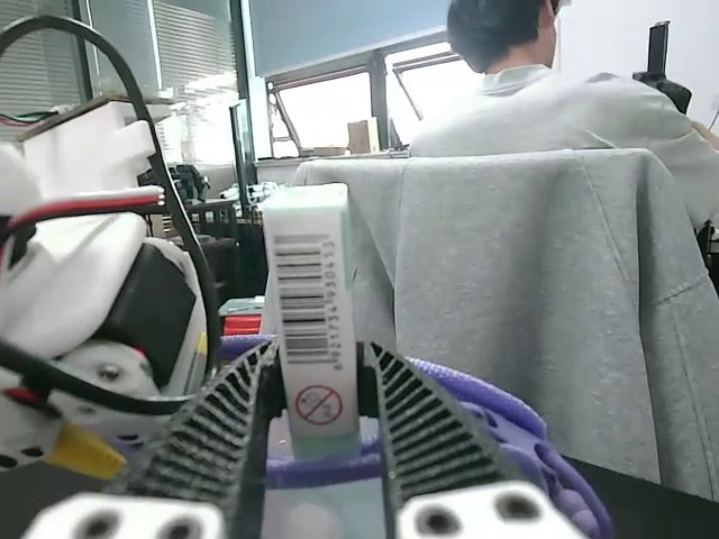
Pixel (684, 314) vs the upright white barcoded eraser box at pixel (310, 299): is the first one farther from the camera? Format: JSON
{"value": true}
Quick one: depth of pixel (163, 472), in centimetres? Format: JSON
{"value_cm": 8.5}
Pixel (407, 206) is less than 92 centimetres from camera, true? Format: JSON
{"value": true}
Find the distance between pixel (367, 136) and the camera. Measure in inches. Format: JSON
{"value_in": 90.6}
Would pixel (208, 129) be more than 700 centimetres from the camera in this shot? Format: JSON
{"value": false}
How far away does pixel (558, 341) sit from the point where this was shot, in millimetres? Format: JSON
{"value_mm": 517}
